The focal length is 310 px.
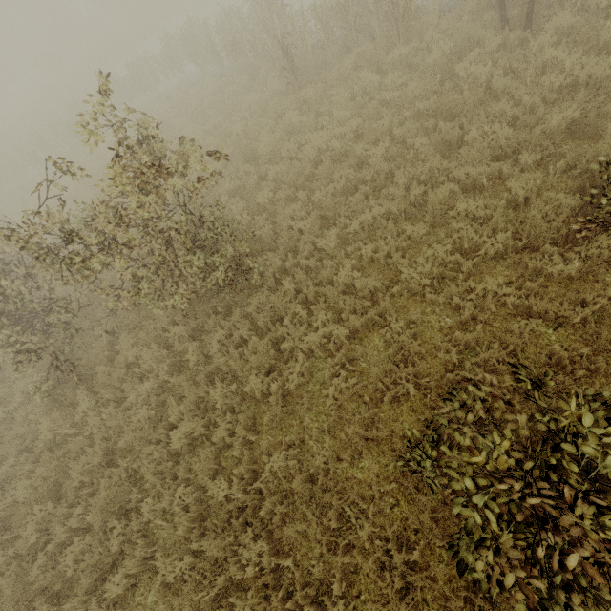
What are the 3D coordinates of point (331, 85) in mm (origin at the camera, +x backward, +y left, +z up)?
(-10430, -896, 7513)

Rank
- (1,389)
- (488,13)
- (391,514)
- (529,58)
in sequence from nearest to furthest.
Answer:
(391,514), (529,58), (488,13), (1,389)

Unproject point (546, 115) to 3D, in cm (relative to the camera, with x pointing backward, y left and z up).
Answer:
(-598, -472, 371)

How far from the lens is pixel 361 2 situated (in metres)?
11.2

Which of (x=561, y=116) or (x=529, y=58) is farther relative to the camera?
(x=529, y=58)

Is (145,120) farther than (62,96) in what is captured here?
No

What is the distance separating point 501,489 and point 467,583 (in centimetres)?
232

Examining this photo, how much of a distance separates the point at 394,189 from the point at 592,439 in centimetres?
580

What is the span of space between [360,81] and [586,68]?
569cm

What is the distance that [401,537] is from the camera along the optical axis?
409 centimetres

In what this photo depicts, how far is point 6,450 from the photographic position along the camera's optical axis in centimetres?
734

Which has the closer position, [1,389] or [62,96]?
[1,389]

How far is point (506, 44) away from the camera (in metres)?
7.86

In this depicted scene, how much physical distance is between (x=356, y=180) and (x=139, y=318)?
6.47 m

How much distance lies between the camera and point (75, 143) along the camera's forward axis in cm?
1872

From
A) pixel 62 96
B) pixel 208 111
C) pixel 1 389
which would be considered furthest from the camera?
pixel 62 96

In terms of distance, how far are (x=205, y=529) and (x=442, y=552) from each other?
12.0 ft

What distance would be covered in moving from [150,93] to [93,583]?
78.5ft

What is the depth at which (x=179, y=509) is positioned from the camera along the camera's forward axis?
5.30 m

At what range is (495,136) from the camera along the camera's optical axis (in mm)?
6172

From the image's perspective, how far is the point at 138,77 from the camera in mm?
18250
